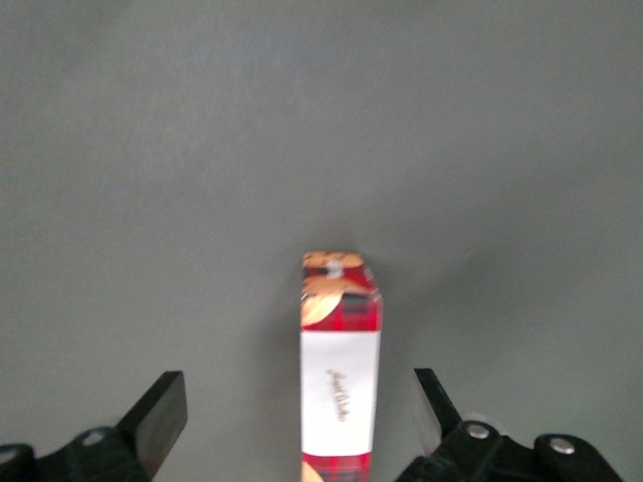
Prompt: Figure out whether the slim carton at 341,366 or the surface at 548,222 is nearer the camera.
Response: slim carton at 341,366

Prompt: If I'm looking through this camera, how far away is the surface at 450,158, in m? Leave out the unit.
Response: 0.278

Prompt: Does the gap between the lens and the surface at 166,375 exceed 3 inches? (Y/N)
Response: Y

